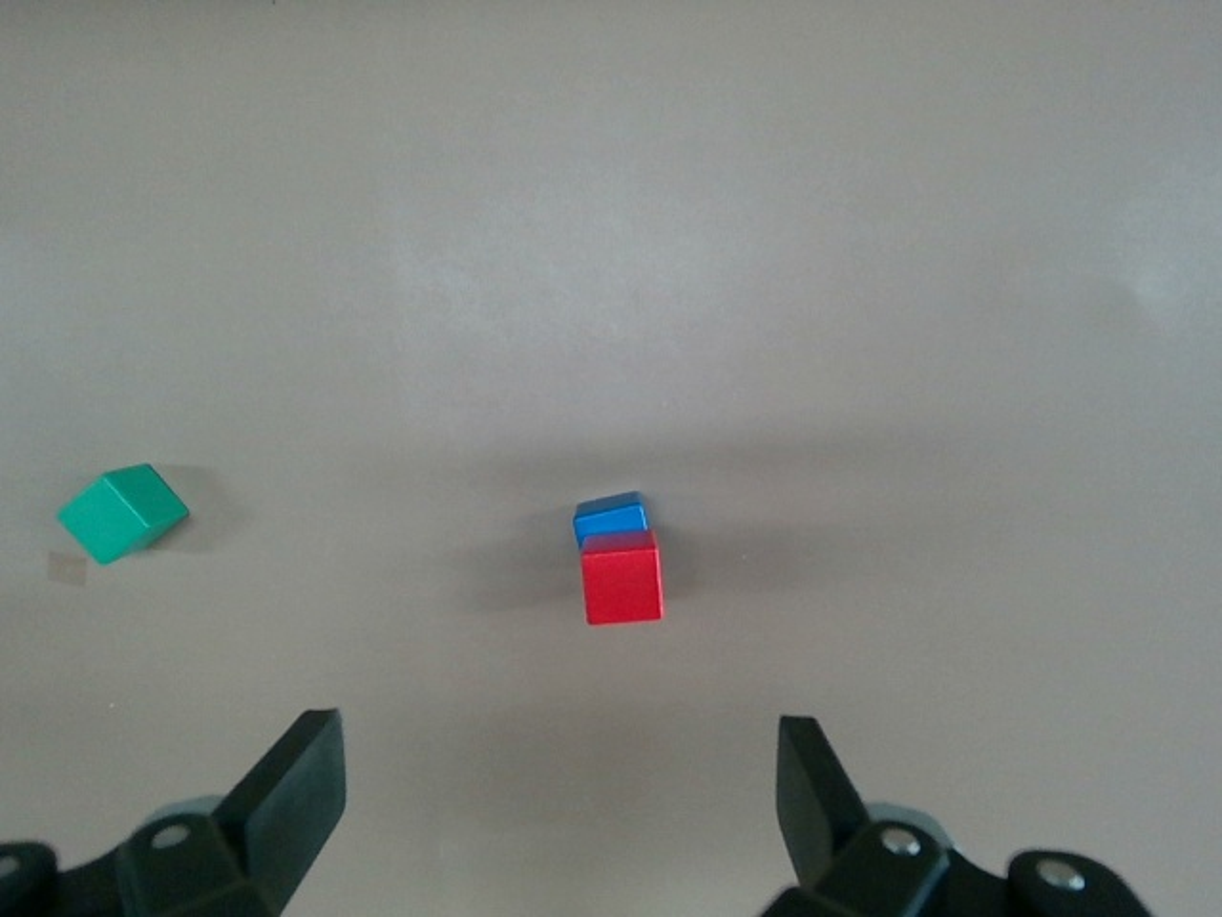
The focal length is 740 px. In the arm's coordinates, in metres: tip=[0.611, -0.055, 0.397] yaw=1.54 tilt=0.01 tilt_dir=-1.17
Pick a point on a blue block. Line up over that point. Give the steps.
Blue block: pixel (611, 518)
Spot straight below the gripper: (602, 477)
Offset right in the picture ≈ 0.008 m
Offset up in the picture ≈ -0.023 m
Picture right, in the arm's axes = (cos(yaw), sin(yaw)) = (cos(1.54), sin(1.54)) = (0.031, 1.000)
Picture up, in the arm's axes = (-sin(yaw), cos(yaw)) = (-1.000, 0.031)
Move = offset right × picture right + offset up × picture up = 0.008 × (0.031, 1.000) + (-0.023) × (-1.000, 0.031) = (0.023, 0.007) m
Target = tip + move = (0.611, -0.055) + (0.023, 0.007) = (0.634, -0.048) m
Distance to move = √(0.023² + 0.007²) = 0.024 m
Already lined up (within 0.02 m)? 0.024 ≥ 0.02, so no
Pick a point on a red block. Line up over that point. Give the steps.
Red block: pixel (619, 579)
Spot straight below the gripper: (602, 477)
Offset right in the picture ≈ 0.013 m
Offset up in the picture ≈ -0.052 m
Picture right, in the arm's axes = (cos(yaw), sin(yaw)) = (cos(1.54), sin(1.54)) = (0.031, 1.000)
Picture up, in the arm's axes = (-sin(yaw), cos(yaw)) = (-1.000, 0.031)
Move = offset right × picture right + offset up × picture up = 0.013 × (0.031, 1.000) + (-0.052) × (-1.000, 0.031) = (0.052, 0.011) m
Target = tip + move = (0.611, -0.055) + (0.052, 0.011) = (0.663, -0.044) m
Distance to move = √(0.052² + 0.011²) = 0.053 m
Already lined up (within 0.02 m)? 0.053 ≥ 0.02, so no
